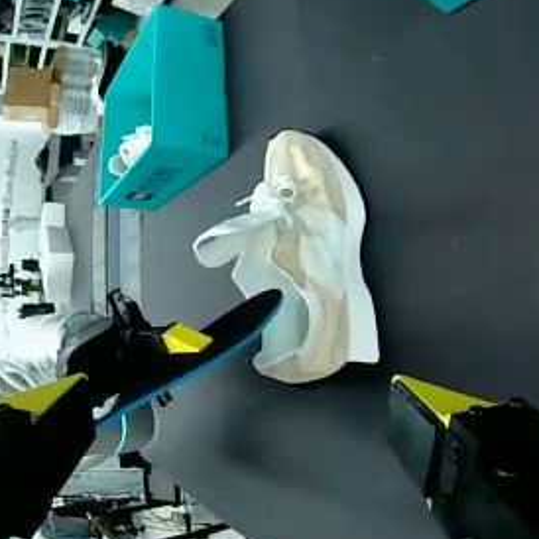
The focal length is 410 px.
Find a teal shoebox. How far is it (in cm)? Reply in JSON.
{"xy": [168, 83], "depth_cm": 64.7}
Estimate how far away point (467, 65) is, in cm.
32.0
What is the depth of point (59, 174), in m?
3.742
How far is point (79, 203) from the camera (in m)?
2.014
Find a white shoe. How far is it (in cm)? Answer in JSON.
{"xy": [299, 235], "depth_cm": 39.6}
